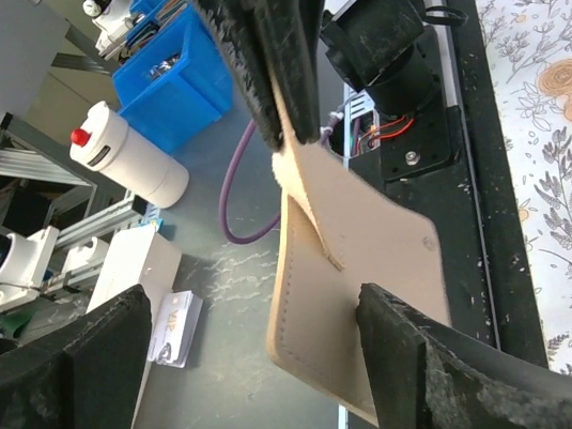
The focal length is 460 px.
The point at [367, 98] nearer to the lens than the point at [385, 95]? Nope.
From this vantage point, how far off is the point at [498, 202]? 0.402 metres.
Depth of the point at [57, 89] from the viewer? 2.596 metres.
